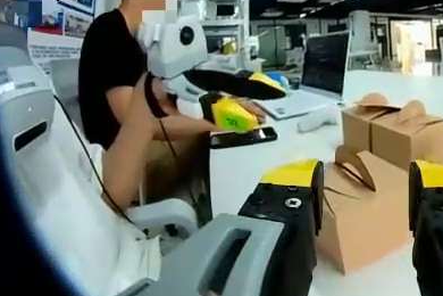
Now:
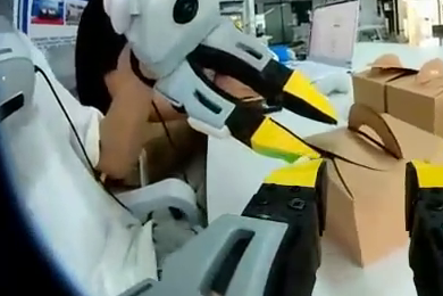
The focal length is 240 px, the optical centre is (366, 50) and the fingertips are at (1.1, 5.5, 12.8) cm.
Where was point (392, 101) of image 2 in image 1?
[375, 138]
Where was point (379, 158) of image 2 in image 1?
[359, 189]
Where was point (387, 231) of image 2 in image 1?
[365, 246]
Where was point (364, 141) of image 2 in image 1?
[346, 175]
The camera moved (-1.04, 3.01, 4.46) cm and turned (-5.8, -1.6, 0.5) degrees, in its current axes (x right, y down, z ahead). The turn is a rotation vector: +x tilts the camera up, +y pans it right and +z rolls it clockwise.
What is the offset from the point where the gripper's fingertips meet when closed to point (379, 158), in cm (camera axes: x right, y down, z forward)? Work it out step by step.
Same point in image 1: (359, 189)
Lens distortion: too large to triangulate
Estimated depth ≈ 15.5 cm
Right of the camera ≈ 0.9 cm
Down from the camera ≈ 7.5 cm
Offset = (right, down, depth) - fingertips = (0.9, 7.5, 15.5) - (1.1, 5.5, 12.8) = (-0.2, 2.0, 2.7) cm
Would the fingertips close on that exact spot? no
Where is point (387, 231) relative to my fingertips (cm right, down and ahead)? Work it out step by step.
Same point in image 1: (365, 246)
Lens distortion: too large to triangulate
Estimated depth ≈ 13.5 cm
Right of the camera ≈ 1.5 cm
Down from the camera ≈ 12.9 cm
Offset = (right, down, depth) - fingertips = (1.5, 12.9, 13.5) - (1.1, 5.5, 12.8) = (0.4, 7.4, 0.7) cm
Would the fingertips close on that exact spot? no
